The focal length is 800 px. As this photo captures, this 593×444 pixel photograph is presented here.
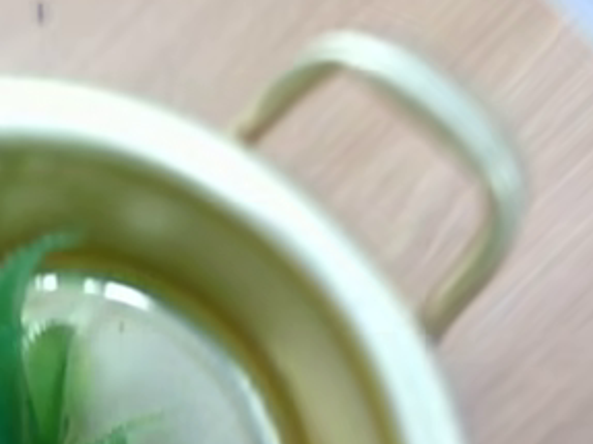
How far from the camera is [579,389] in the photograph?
231 mm

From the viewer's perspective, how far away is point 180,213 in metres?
0.165

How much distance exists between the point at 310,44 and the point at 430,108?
40mm

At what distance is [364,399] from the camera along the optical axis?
0.152 m

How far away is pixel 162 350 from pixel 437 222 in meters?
0.086

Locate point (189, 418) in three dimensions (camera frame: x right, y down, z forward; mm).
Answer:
(-28, 52, 207)

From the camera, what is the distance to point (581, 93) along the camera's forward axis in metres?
0.256

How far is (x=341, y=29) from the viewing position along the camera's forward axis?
24.9 centimetres

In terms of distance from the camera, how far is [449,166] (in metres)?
0.243

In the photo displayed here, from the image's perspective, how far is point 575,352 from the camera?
23.3 cm

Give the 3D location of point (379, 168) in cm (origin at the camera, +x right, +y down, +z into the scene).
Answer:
(2.3, -1.5, 23.9)

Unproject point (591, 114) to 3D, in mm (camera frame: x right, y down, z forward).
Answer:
(85, -30, 254)

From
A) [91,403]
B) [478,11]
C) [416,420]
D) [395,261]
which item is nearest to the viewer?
[416,420]

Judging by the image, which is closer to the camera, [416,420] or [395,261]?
[416,420]

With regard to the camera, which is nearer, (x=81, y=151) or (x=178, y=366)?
(x=81, y=151)

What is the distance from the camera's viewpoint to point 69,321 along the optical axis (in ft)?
0.682

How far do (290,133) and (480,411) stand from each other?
94mm

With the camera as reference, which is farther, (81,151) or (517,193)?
(517,193)

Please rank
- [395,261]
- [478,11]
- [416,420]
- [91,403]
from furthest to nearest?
[478,11] > [395,261] > [91,403] > [416,420]

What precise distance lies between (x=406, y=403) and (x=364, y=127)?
0.113 m

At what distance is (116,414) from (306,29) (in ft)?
0.413

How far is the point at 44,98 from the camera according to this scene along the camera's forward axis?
0.500 ft

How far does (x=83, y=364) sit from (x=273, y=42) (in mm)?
110
